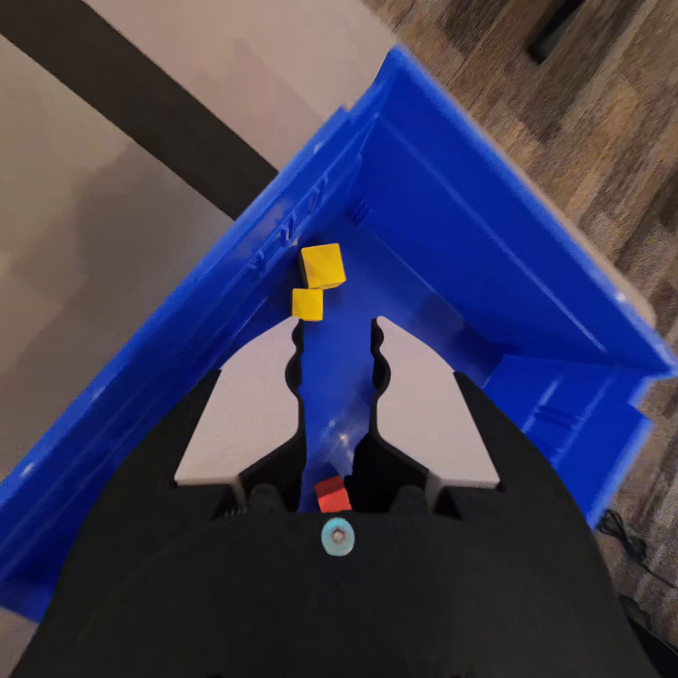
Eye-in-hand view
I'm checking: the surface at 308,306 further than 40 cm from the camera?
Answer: No.
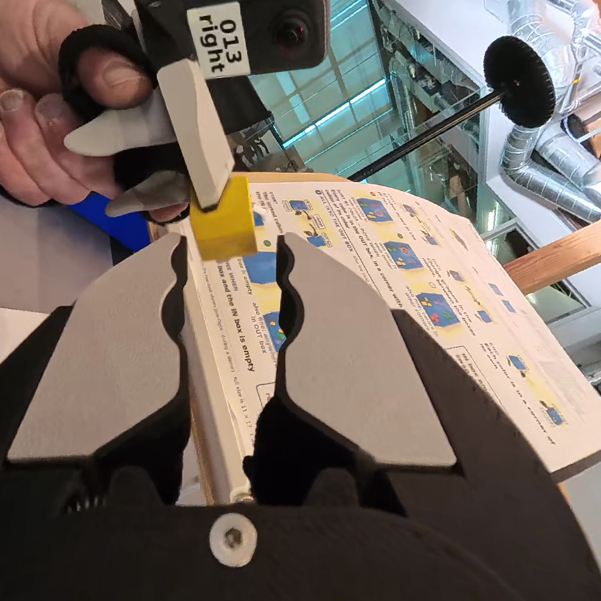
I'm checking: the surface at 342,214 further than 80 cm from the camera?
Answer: No.
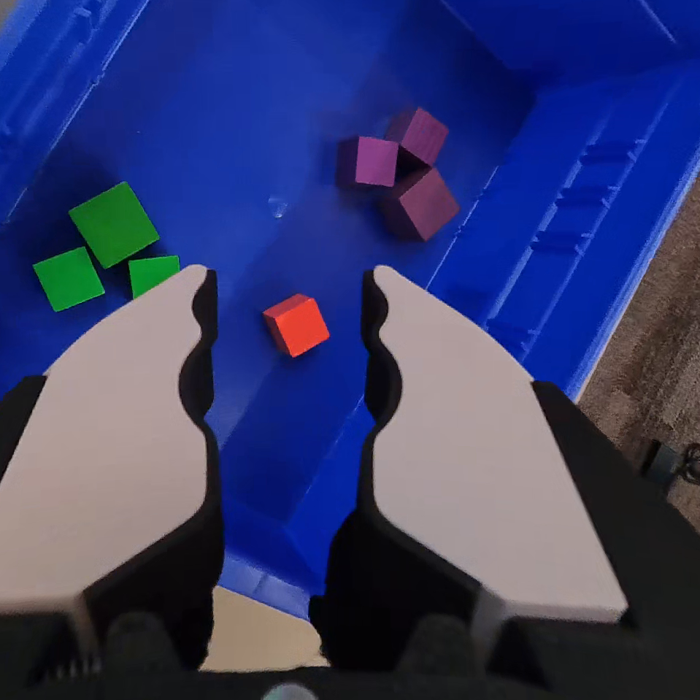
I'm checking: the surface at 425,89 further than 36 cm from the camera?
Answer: No.
